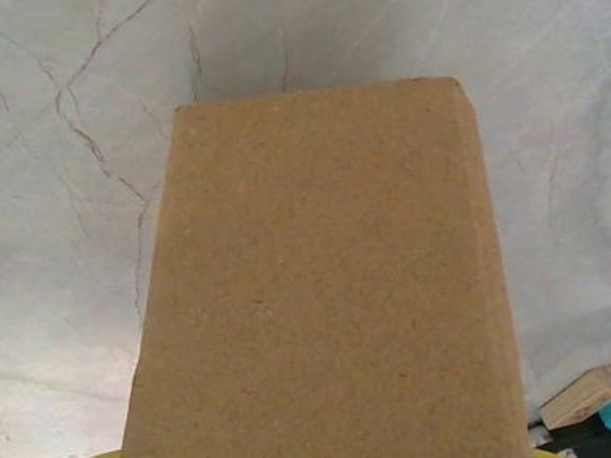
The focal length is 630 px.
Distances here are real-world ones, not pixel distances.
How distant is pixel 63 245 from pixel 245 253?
0.251ft

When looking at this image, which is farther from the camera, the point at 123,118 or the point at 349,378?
the point at 123,118

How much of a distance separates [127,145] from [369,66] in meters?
0.05

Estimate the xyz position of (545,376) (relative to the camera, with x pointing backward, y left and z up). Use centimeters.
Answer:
(-35.7, -13.8, -8.5)

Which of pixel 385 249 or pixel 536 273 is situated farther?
pixel 536 273

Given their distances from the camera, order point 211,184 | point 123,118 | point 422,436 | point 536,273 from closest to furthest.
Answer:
point 422,436
point 211,184
point 123,118
point 536,273

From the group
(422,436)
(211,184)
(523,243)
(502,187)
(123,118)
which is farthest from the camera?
(523,243)

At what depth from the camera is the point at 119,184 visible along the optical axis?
0.454 ft

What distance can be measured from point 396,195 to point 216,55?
1.87 inches

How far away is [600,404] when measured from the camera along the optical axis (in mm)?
387

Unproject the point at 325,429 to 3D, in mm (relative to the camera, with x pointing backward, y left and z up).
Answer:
(-77, -3, -25)

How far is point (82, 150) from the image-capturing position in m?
0.13

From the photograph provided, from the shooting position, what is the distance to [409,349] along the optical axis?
81 mm

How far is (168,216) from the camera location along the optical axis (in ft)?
0.32

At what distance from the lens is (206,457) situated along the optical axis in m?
0.08

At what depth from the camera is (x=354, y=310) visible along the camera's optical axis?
8.5 cm

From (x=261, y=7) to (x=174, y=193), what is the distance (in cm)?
3.8

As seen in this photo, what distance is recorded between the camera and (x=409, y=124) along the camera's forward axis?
100mm

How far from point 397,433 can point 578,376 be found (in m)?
0.34

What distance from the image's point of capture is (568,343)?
318mm

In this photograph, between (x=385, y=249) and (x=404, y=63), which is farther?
(x=404, y=63)

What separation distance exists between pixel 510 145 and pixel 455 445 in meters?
0.11

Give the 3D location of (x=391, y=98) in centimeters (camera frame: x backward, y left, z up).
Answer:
(-10.4, -1.4, 2.1)
